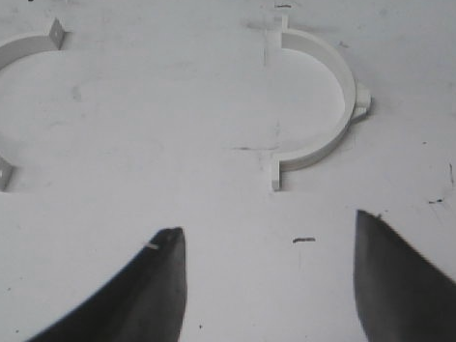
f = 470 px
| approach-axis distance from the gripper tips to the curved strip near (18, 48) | 303 millimetres |
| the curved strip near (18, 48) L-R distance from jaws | 212 millimetres left |
